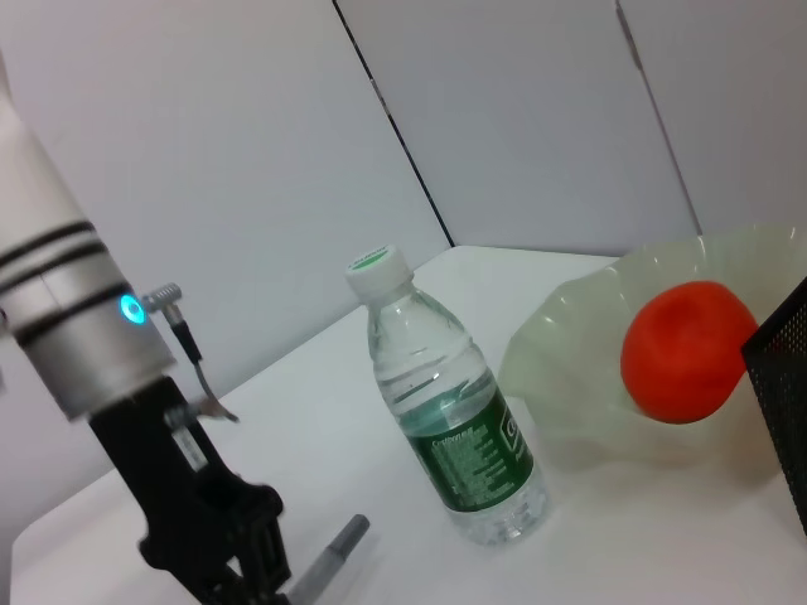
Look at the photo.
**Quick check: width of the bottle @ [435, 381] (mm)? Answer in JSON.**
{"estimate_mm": 57}

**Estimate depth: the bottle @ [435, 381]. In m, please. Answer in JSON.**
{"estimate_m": 0.401}

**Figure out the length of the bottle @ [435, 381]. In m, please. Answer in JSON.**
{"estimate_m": 0.181}

